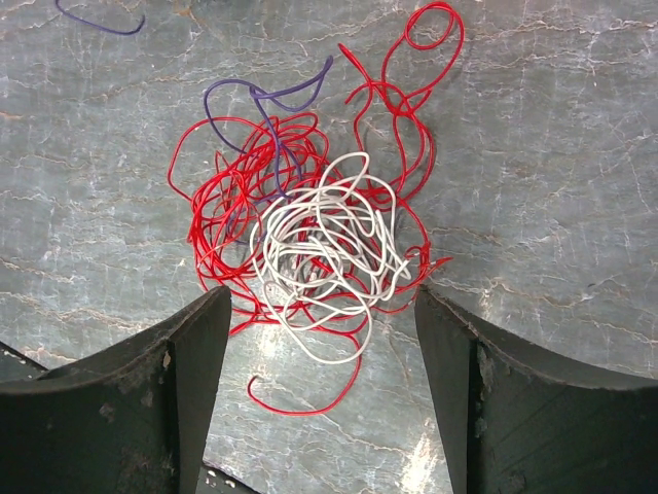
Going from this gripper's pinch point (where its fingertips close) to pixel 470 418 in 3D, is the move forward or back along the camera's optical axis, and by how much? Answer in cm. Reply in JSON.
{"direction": "back", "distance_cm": 5.4}

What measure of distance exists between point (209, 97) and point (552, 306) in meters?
0.258

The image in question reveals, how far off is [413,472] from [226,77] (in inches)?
11.24

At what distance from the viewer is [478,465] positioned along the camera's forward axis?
90mm

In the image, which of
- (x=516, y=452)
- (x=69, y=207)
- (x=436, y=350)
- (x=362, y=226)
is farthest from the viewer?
(x=69, y=207)

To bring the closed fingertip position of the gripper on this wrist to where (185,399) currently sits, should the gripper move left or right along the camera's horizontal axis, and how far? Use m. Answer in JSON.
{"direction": "left", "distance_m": 0.034}

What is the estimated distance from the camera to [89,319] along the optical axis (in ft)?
1.011

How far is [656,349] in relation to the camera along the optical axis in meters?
0.209

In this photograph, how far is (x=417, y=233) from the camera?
0.243m

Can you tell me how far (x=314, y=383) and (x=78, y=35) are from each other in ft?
1.061

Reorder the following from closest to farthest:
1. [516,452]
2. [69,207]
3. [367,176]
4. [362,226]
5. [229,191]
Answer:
1. [516,452]
2. [367,176]
3. [362,226]
4. [229,191]
5. [69,207]

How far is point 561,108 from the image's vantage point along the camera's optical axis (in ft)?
0.731

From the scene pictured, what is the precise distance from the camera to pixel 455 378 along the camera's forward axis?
0.343 ft

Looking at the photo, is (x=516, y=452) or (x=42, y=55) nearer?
(x=516, y=452)

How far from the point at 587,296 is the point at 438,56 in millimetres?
163

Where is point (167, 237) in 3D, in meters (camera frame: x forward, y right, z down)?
(0.290, -0.116, -0.008)

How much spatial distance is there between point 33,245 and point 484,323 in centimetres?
35.8

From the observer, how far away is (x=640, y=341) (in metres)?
0.211

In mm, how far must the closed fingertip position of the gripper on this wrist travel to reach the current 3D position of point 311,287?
110

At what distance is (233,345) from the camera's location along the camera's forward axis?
275 mm

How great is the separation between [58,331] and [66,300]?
2.7 cm

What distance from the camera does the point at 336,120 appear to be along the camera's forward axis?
0.258m

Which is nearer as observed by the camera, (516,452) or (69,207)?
(516,452)

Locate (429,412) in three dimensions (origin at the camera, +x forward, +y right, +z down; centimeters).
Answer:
(23.9, 6.1, 9.8)

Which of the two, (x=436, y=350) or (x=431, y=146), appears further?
(x=431, y=146)

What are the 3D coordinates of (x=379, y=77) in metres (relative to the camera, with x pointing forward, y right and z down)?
(0.251, 0.033, -0.106)

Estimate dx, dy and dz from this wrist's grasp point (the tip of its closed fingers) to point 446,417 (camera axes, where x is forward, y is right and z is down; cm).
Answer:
(-3.6, 3.6, 3.0)
